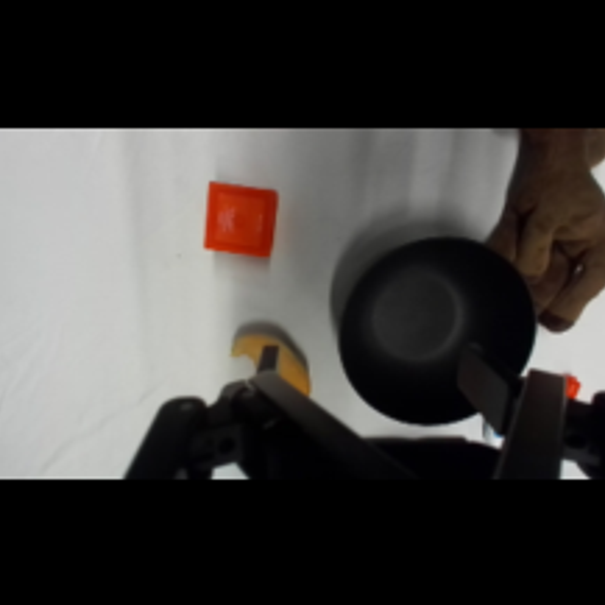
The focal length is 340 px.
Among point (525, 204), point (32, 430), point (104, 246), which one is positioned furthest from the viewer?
point (32, 430)

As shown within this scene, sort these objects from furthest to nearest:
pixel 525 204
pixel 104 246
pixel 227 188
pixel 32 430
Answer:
1. pixel 32 430
2. pixel 104 246
3. pixel 525 204
4. pixel 227 188

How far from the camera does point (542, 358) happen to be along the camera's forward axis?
37.0 cm

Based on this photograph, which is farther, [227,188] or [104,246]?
[104,246]

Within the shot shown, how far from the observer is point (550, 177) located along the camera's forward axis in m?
0.29

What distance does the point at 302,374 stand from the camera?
1.099ft

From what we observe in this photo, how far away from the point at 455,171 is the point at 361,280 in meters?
0.15

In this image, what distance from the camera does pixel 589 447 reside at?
9.7cm

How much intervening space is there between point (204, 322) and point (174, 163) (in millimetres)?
156

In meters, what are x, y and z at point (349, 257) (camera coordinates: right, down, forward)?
(0.048, -0.045, 0.341)

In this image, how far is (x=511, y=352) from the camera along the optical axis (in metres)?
0.32

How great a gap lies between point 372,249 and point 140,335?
0.26m

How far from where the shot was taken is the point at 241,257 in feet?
1.11

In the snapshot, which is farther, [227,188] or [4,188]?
[4,188]

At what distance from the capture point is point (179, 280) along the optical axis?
0.34 meters

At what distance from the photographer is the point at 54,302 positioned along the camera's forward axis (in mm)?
341

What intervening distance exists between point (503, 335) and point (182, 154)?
348 mm

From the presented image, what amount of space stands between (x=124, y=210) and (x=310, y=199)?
0.18 m

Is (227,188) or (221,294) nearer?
(227,188)

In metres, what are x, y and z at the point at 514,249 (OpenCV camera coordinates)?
(0.202, -0.051, 0.324)

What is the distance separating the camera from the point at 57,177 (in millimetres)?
318

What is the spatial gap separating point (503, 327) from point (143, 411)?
0.38 metres

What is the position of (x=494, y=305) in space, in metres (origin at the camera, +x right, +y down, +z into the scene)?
(0.184, 0.003, 0.323)
